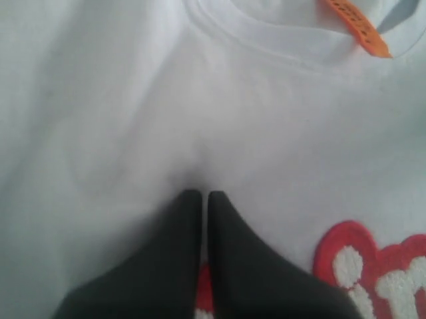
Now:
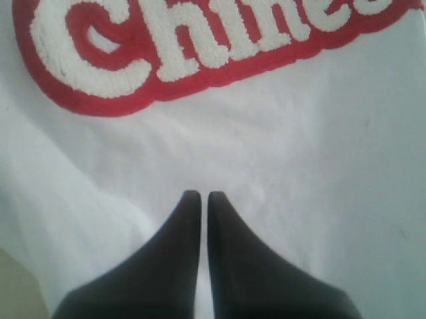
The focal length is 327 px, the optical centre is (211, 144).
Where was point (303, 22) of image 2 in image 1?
out of view
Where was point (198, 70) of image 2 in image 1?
out of view
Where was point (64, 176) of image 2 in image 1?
out of view
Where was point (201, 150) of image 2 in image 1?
out of view
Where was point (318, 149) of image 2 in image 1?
out of view
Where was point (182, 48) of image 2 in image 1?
out of view
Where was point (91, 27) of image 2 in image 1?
out of view
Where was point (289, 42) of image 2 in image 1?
out of view
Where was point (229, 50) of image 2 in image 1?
out of view
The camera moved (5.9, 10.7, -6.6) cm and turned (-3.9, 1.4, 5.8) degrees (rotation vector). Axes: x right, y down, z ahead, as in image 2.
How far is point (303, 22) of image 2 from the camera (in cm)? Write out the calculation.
Match in image 1: out of view, so can't triangulate
Depth by eye ≈ 21.8 cm
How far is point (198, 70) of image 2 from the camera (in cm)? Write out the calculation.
Match in image 1: out of view, so can't triangulate
Depth by eye ≈ 18.4 cm
